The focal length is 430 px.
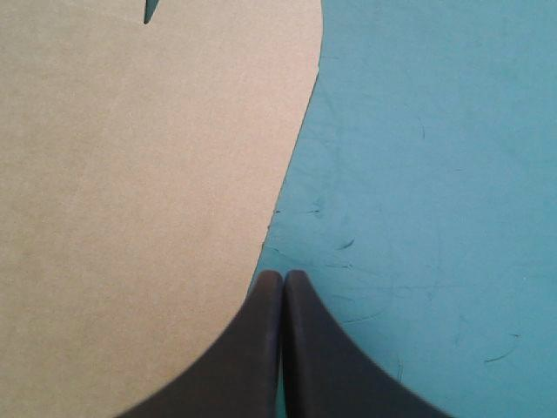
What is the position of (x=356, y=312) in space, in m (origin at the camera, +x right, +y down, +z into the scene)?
(0.038, 0.060, 0.209)

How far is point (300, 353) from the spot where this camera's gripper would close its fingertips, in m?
0.044

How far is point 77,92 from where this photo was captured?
0.237 meters

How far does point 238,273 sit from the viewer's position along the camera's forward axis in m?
0.214

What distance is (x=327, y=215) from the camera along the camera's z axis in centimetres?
22.0

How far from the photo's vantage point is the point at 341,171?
22.5 cm

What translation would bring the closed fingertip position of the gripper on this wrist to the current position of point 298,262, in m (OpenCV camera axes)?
(0.009, 0.005, 0.093)

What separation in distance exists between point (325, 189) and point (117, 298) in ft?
0.383

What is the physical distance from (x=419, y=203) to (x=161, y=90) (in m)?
0.150

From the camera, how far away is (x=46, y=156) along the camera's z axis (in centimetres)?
22.9

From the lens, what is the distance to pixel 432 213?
21.9cm

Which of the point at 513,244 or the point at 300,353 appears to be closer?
the point at 300,353

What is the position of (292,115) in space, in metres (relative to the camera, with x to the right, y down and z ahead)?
(0.008, -0.040, 0.232)

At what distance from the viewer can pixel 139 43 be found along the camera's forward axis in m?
0.243

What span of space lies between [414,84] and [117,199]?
0.556ft

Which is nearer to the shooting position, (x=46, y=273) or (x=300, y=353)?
(x=300, y=353)

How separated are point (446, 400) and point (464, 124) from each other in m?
0.136

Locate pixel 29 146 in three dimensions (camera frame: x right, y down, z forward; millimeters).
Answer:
(-132, -22, 230)

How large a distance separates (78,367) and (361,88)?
0.656 ft

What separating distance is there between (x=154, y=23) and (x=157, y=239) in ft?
0.404

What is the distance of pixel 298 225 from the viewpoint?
21.9cm

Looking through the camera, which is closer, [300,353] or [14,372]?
[300,353]

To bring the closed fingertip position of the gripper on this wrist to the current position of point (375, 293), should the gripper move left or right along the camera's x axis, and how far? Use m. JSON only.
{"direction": "right", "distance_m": 0.047}

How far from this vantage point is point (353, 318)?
0.685 ft

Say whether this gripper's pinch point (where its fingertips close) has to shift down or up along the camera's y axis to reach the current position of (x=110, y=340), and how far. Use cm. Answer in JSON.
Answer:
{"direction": "down", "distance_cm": 4.0}
